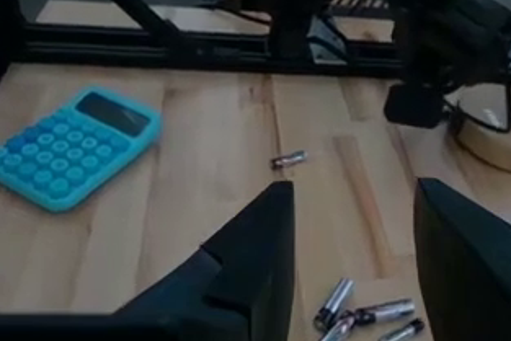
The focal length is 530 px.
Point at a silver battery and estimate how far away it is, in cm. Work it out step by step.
Pixel: (328, 312)
Edges: (318, 330), (351, 281)
Apparent size = sqrt((351 - 318)**2 + (330 - 281)**2) = 59 px
True size ~ 5.1 cm
Distance = focal length * true size / apparent size = 530 * 5.1 / 59 = 45.8 cm
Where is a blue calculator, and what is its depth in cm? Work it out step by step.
Pixel: (71, 152)
Edges: (15, 190), (143, 106)
Apparent size = sqrt((143 - 15)**2 + (190 - 106)**2) = 153 px
True size ~ 15.7 cm
Distance = focal length * true size / apparent size = 530 * 15.7 / 153 = 54.4 cm
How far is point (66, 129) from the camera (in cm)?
54.6
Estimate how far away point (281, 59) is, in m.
0.73
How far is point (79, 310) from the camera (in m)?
0.41
